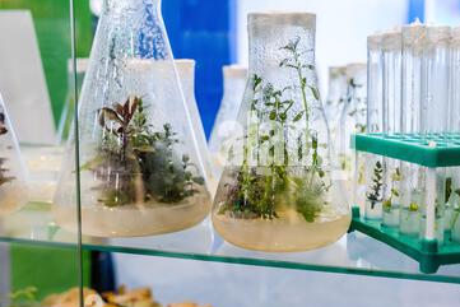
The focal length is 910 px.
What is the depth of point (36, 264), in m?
0.65
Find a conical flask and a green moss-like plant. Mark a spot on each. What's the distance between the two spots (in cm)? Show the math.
Conical flask: at (282, 148), depth ~ 56.9 cm
Green moss-like plant: at (279, 166), depth ~ 56.5 cm
Offset across the image ~ 1.1 cm
Depth offset = 56.9 - 56.5 = 0.4 cm
Straight-line distance = sqrt(offset across the image**2 + depth offset**2) = sqrt(1.1**2 + 0.4**2) = 1.2 cm
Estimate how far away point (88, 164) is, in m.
0.59
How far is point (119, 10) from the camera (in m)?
0.61
